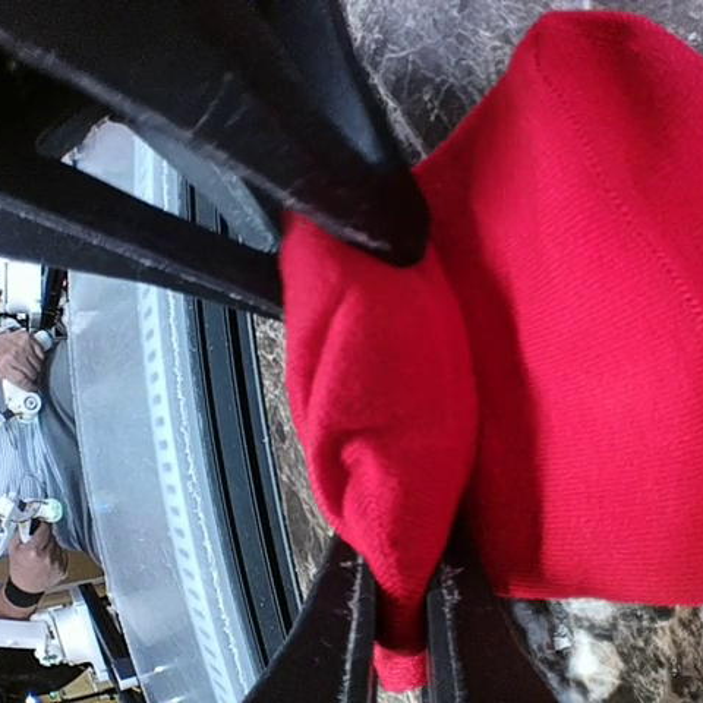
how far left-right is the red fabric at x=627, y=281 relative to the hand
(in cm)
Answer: Right by 2.9 centimeters.
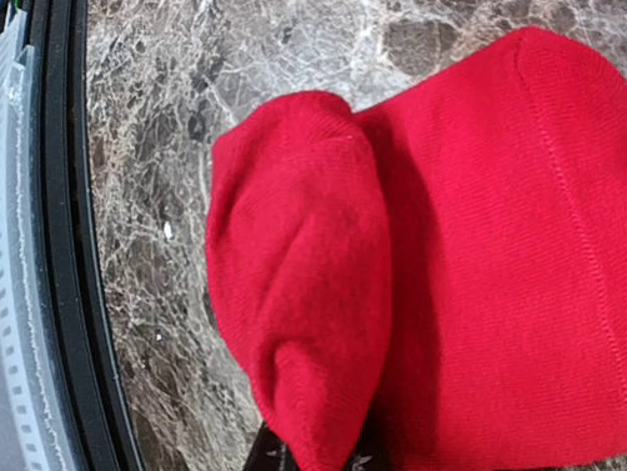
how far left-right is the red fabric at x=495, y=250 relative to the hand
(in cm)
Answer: Right by 2.9 centimeters.
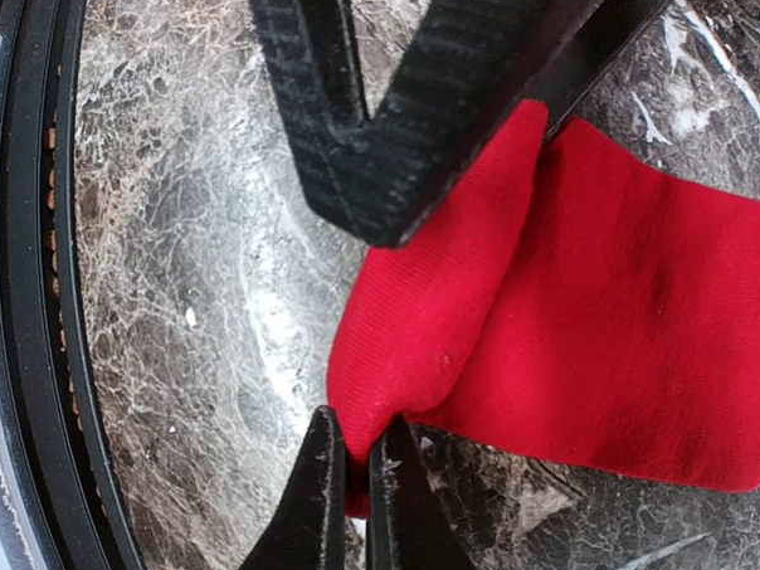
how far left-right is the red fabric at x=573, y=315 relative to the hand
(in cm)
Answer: Right by 5.0 centimeters.
